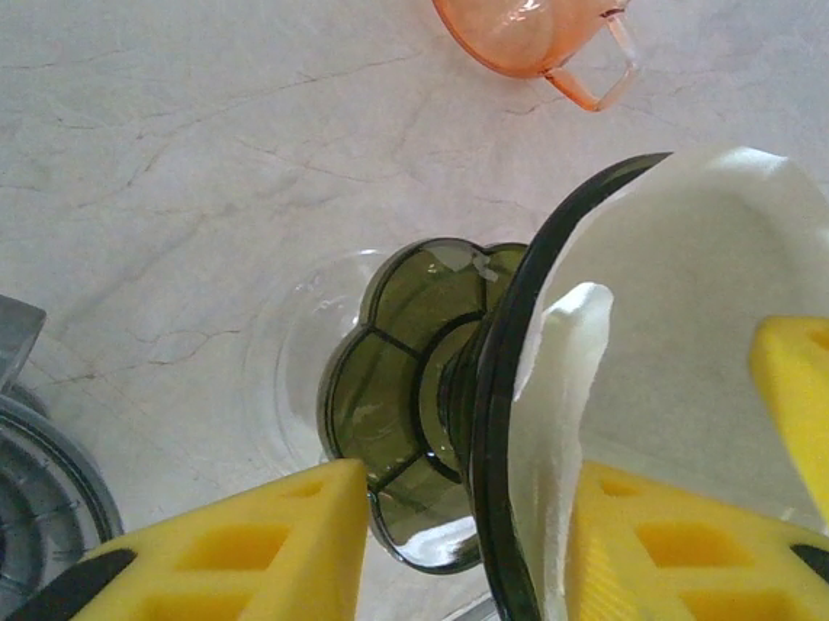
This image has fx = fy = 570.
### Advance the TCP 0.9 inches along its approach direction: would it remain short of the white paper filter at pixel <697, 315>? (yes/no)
yes

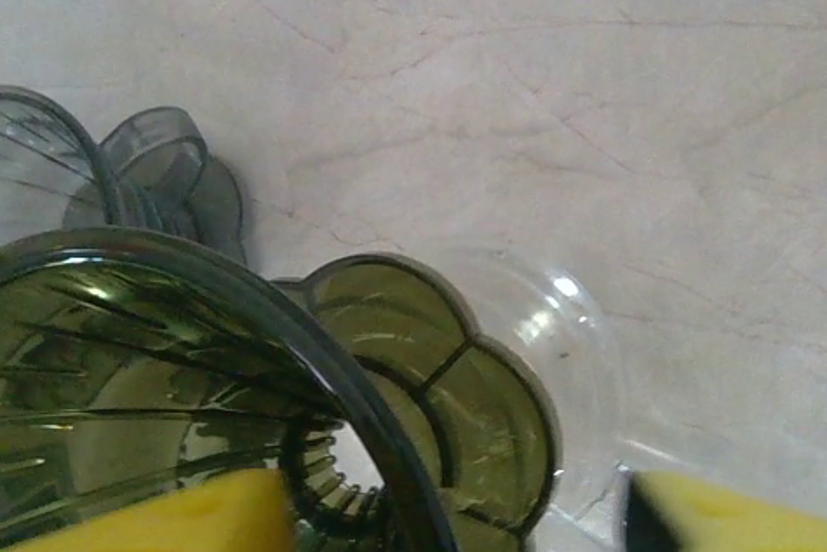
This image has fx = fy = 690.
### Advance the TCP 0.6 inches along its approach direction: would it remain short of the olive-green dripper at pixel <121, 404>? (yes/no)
yes

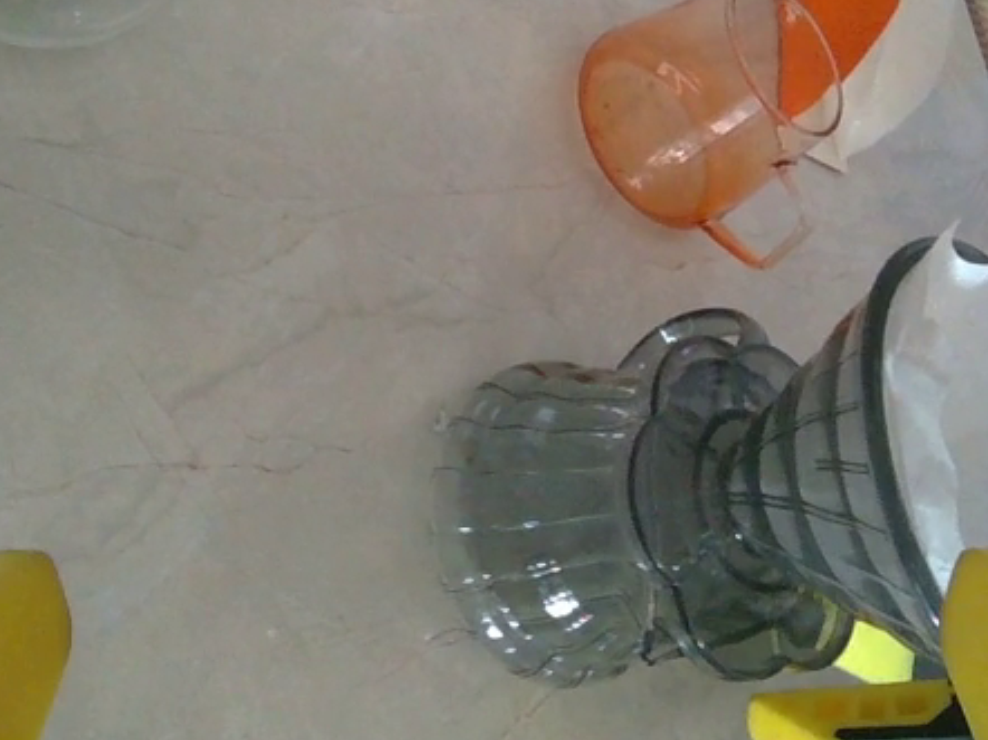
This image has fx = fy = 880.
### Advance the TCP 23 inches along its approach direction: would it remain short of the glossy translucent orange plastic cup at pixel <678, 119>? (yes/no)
no

